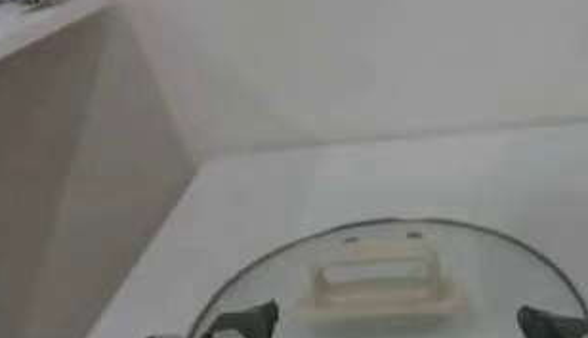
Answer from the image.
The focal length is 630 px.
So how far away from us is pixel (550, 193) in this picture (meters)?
0.552 m
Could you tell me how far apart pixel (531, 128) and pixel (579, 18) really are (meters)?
0.128 m
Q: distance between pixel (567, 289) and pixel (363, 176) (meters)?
0.262 m
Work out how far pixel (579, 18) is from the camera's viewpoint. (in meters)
0.626 m
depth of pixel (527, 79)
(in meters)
0.665 m
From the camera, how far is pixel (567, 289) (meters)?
0.434 m
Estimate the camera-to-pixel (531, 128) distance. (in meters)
0.671 m
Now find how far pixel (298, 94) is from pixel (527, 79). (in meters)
0.259 m
